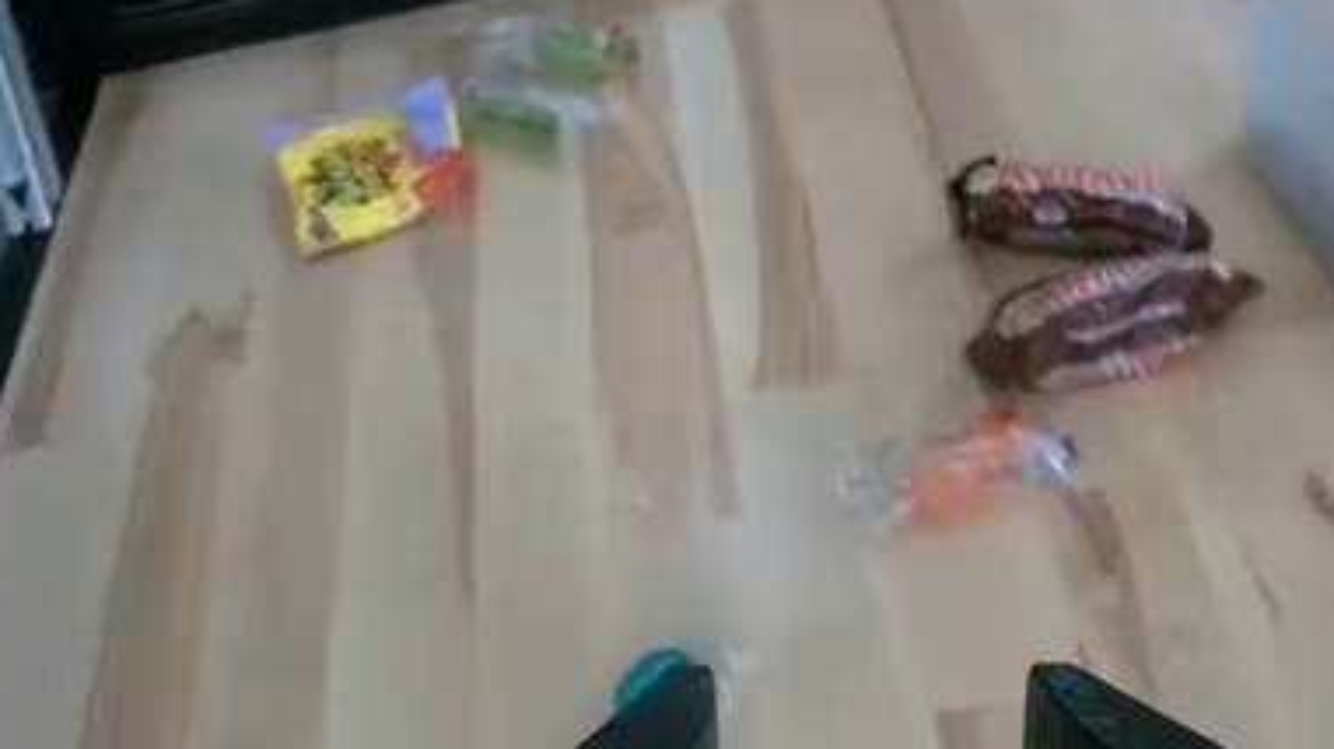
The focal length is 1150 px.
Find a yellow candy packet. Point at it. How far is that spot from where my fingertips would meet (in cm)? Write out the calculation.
Where the fingertips would meet: at (907, 728), depth: about 10.9 cm
Yellow candy packet: at (372, 166), depth: about 47.7 cm
Ahead = object depth - fingertip depth = 47.7 - 10.9 = 36.8 cm
Right of the fingertips: about -18.8 cm
Down from the fingertips: about -17.3 cm
Distance = sqrt(ahead^2 + right^2 + down^2) = sqrt(36.8^2 + (-18.8)^2 + (-17.3)^2) = 44.8 cm
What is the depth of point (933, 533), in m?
0.35
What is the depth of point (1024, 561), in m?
0.34
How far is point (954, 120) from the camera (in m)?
0.46
